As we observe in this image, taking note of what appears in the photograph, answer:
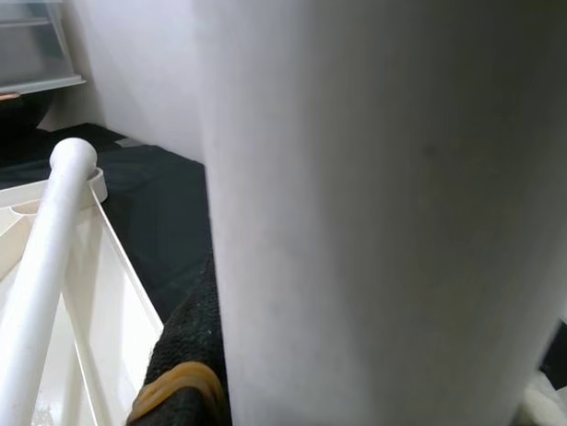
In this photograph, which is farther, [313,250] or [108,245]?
[108,245]

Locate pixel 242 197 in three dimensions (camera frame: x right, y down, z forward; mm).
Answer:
(-6, -2, 54)

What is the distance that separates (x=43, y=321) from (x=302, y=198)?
0.232 metres

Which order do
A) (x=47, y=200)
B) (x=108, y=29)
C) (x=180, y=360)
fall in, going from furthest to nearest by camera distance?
1. (x=108, y=29)
2. (x=47, y=200)
3. (x=180, y=360)

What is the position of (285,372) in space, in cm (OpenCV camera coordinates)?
(0.0, 2.6, 6.1)

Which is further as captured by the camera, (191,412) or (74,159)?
(74,159)

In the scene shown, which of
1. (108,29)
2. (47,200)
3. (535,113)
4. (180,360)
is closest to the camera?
(535,113)

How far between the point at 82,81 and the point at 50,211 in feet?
1.486

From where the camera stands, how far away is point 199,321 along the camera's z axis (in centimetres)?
6.8

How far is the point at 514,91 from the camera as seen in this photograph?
42 millimetres

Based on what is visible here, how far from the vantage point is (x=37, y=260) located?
253mm

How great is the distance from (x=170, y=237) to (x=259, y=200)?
33.9 centimetres

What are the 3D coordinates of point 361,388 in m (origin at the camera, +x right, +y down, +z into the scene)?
(0.012, 0.028, 0.059)

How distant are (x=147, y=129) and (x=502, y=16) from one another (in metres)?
0.636

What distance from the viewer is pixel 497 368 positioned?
0.058m

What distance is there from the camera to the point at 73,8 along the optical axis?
22.98 inches

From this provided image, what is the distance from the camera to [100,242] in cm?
33.0

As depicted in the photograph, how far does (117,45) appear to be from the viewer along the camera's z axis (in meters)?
0.564

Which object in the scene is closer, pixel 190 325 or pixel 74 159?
pixel 190 325

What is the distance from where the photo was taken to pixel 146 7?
0.497 meters

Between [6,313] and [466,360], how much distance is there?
247 mm

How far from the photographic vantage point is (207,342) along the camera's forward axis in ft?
0.218

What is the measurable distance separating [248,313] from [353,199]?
27 millimetres
